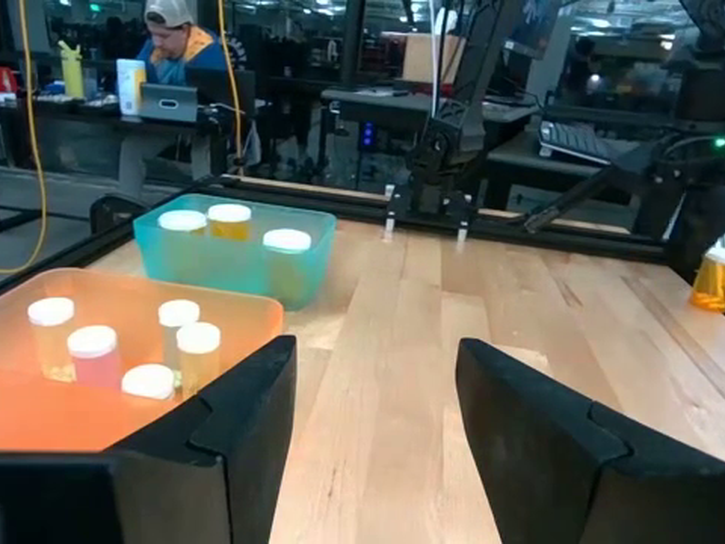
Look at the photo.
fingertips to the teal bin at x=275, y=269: 35.7 centimeters
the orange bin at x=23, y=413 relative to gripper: 18.1 centimeters left / 10.5 centimeters down / 12.7 centimeters forward
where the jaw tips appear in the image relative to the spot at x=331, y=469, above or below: above
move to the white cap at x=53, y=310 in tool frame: 19.7 centimeters left / 7.5 centimeters down / 19.7 centimeters forward
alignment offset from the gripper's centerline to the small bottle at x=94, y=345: 15.5 centimeters left / 8.3 centimeters down
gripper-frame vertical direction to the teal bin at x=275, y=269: down
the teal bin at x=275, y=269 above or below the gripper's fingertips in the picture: above
